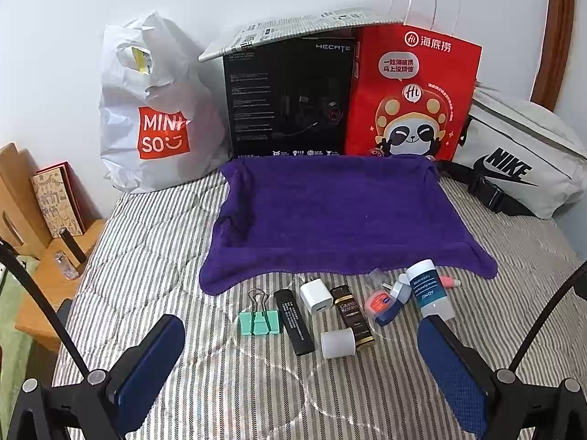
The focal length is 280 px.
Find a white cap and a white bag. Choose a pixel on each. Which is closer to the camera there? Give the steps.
White cap: pixel (337, 343), depth ~ 25.4 cm
White bag: pixel (148, 103), depth ~ 30.5 cm
Depths: 25.4 < 30.5
Closer to the camera: white cap
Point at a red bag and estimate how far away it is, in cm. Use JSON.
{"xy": [415, 94], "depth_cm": 40.9}
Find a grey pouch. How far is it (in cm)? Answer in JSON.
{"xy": [524, 153], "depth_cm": 38.8}
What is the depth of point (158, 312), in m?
0.297
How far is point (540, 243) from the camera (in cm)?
38.3
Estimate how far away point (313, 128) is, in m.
0.468
